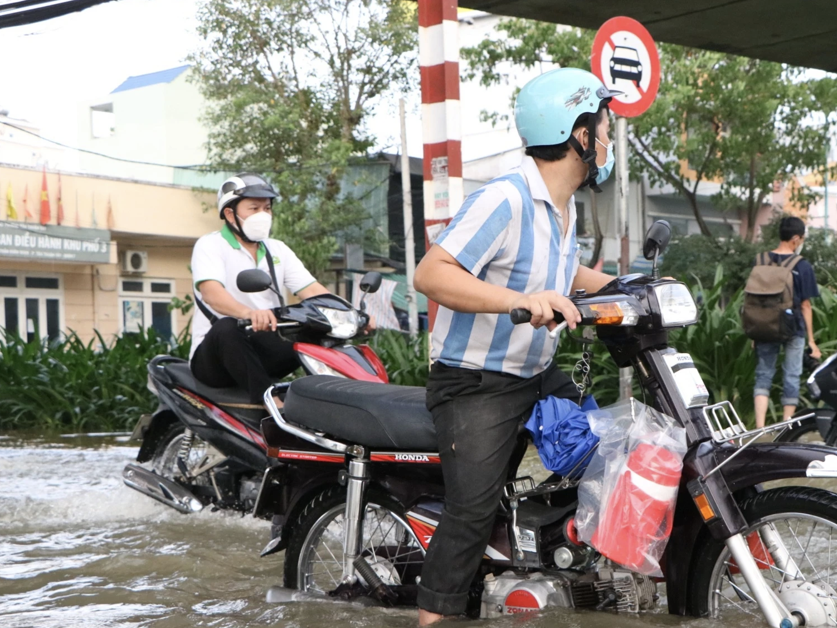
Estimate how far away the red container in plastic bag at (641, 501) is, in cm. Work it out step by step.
Opposite edges: (652, 444), (626, 567)
Real size ≈ 34.2 cm
Size in the image = √((652 - 626)² + (567 - 444)²) = 126 px
Focal length ≈ 1140 px
Depth = focal length · real size / size in the image = 1140 · 34.2 / 126 = 309.4 cm
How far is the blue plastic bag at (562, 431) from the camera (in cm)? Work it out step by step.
Opposite edges: (562, 398), (562, 476)
Real size ≈ 22.3 cm
Size in the image = 476 - 398 = 78 px
Depth = focal length · real size / size in the image = 1140 · 22.3 / 78 = 325.9 cm
